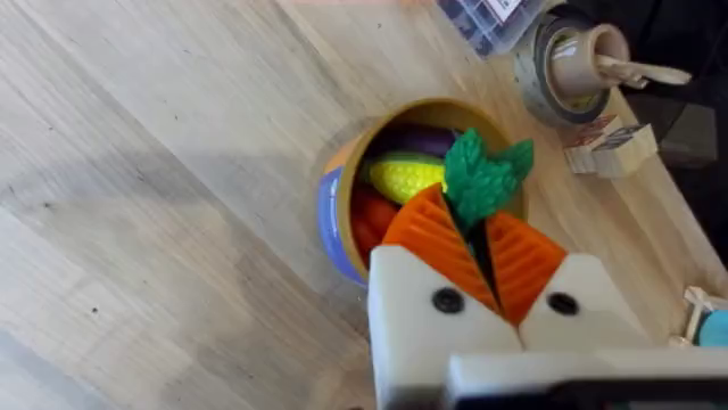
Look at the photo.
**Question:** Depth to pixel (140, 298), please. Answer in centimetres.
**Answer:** Somewhere near 28.0 centimetres.

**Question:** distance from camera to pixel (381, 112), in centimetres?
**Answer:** I'd estimate 37.1 centimetres.

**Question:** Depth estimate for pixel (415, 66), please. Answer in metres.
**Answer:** Looks like 0.392 metres.

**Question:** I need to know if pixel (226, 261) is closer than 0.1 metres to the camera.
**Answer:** No

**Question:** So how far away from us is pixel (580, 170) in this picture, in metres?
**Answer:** It's 0.457 metres away.

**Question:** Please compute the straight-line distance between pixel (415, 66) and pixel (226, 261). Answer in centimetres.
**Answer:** Around 24.5 centimetres, point to point.

